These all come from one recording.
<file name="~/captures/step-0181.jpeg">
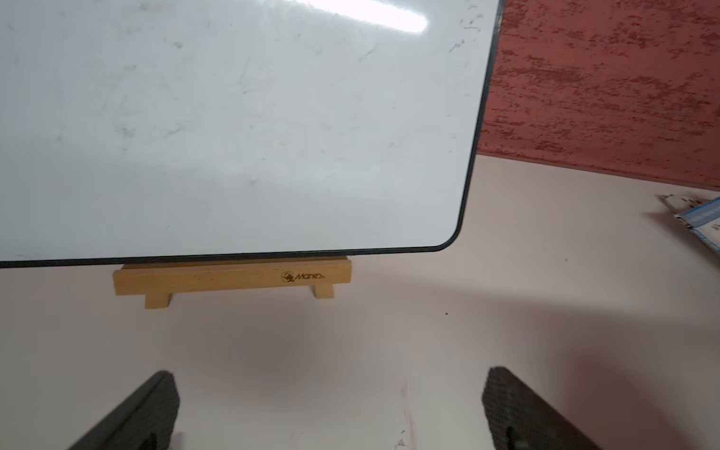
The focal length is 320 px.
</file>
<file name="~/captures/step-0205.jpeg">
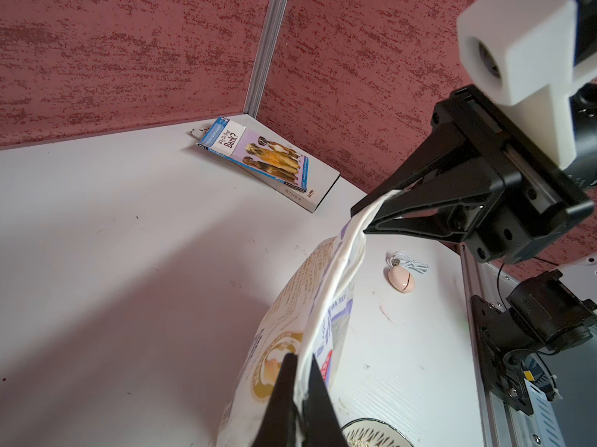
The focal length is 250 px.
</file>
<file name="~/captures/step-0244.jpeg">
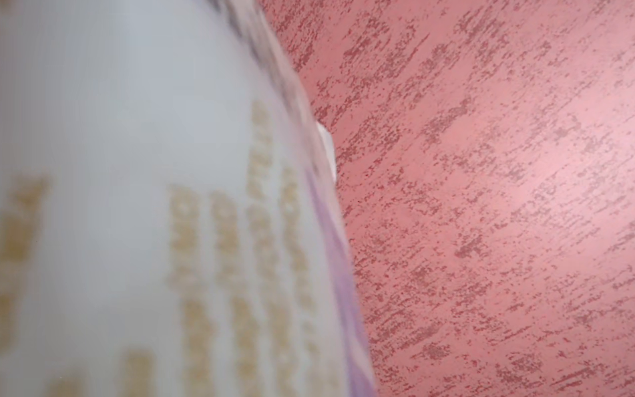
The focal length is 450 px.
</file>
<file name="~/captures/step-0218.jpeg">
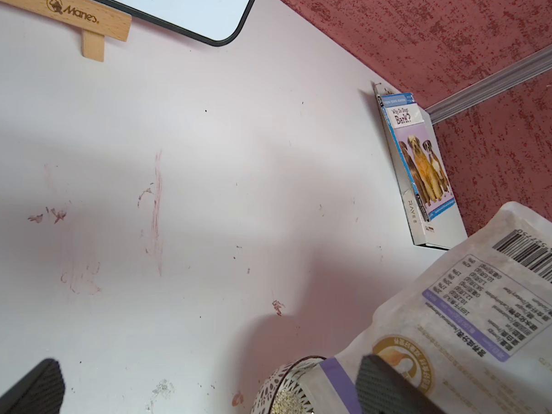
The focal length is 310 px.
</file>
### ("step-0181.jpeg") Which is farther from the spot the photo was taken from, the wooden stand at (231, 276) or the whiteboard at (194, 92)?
The wooden stand is the more distant one.

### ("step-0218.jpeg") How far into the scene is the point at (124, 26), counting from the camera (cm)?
22.7 cm from the camera.

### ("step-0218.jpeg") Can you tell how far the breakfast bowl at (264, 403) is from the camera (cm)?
23.6 cm or so.

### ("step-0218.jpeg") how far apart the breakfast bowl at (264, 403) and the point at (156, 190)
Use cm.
My estimate is 18.4 cm.

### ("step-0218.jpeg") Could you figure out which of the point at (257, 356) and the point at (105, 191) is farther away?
The point at (257, 356), I'd say.

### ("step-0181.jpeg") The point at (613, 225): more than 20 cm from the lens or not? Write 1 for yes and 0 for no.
1

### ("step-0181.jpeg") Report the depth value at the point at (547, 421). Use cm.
About 7.8 cm.

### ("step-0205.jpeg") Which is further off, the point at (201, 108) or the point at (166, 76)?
The point at (201, 108), I'd say.

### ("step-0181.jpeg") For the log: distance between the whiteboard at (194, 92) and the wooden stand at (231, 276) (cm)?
About 13.7 cm apart.

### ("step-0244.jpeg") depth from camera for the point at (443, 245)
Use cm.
Approximately 65.7 cm.

